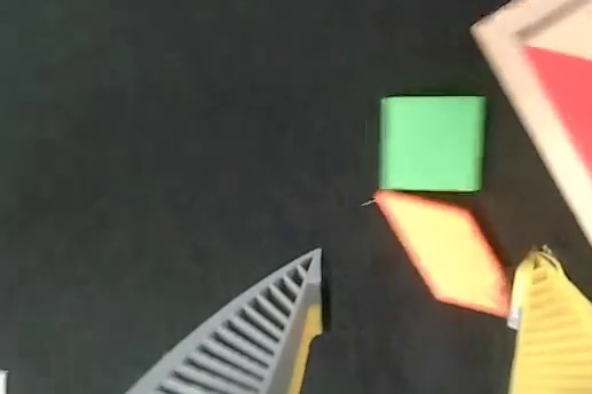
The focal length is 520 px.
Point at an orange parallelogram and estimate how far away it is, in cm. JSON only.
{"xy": [447, 252], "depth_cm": 19.4}
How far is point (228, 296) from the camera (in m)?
0.225
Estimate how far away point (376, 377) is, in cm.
21.4
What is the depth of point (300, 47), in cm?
21.4
